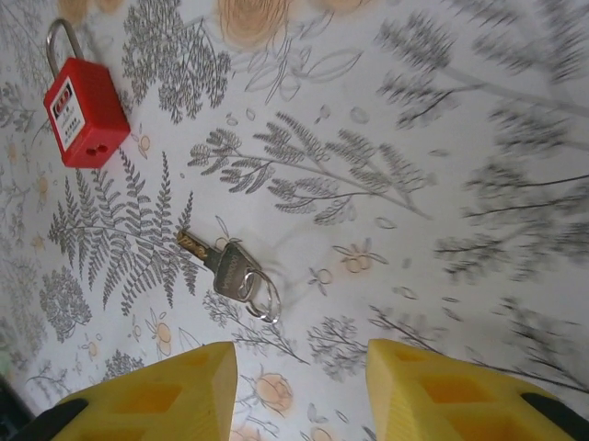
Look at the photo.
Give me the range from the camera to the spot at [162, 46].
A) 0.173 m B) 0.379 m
A
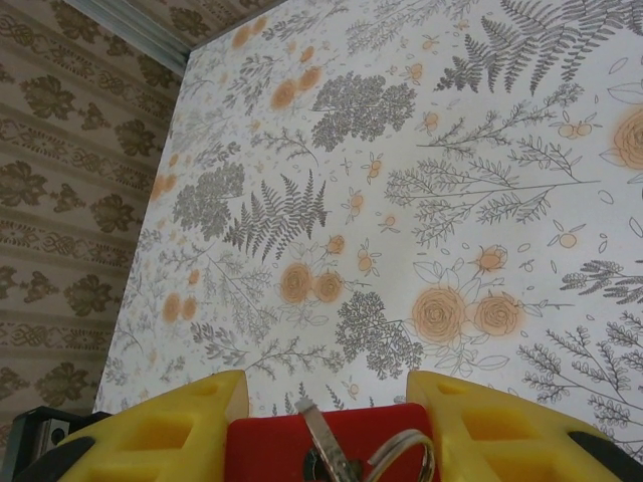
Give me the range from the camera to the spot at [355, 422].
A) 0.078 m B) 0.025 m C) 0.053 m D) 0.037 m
A
